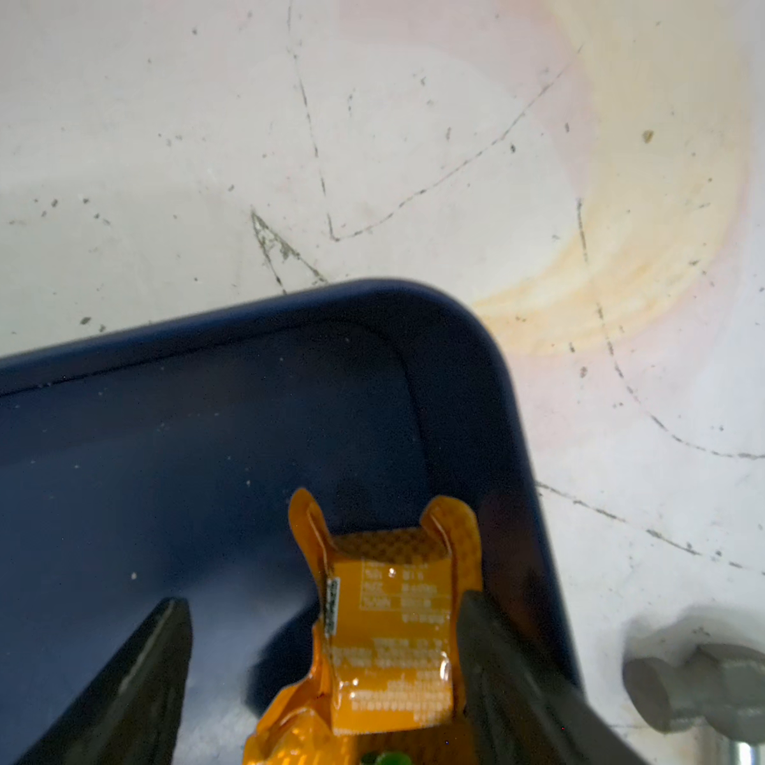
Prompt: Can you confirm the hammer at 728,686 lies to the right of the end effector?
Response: yes

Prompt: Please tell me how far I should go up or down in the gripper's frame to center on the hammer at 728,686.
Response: down 0.045 m

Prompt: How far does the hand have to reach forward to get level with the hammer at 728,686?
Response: approximately 0.013 m

